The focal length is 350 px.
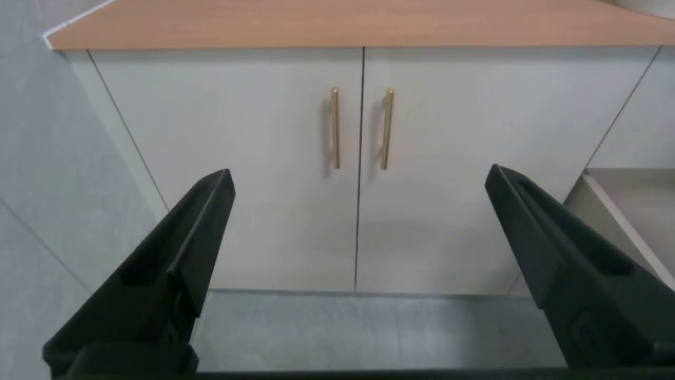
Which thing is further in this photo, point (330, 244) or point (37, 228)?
point (330, 244)

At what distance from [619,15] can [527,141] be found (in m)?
0.193

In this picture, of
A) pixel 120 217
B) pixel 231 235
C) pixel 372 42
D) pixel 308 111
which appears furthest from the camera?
pixel 231 235

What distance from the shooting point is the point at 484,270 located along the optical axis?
0.821m

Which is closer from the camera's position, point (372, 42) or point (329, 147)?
point (372, 42)

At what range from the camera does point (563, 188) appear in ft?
2.051

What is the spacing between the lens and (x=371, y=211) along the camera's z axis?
2.217 feet

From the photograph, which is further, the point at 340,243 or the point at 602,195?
the point at 340,243

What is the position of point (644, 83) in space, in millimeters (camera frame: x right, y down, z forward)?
(437, -155, 479)

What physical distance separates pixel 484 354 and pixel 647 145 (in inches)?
24.32

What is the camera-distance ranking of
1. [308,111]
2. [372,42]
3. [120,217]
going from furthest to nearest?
[120,217] > [308,111] > [372,42]

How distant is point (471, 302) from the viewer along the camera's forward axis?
99.6 cm

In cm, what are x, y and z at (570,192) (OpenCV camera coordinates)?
(45.3, -0.3, 65.6)

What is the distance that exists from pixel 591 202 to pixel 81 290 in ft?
2.903

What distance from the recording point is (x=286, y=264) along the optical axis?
0.815 m

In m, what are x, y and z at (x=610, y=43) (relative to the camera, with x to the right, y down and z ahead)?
(0.351, -0.192, 0.433)

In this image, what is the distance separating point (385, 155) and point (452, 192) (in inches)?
6.63

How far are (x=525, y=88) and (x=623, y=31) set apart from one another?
120mm

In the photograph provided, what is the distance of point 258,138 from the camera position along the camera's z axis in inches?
22.06

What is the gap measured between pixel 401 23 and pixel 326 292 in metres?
0.777

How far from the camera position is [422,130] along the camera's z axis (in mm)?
539

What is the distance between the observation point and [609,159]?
57.6cm

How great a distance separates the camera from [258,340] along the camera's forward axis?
92.4 centimetres
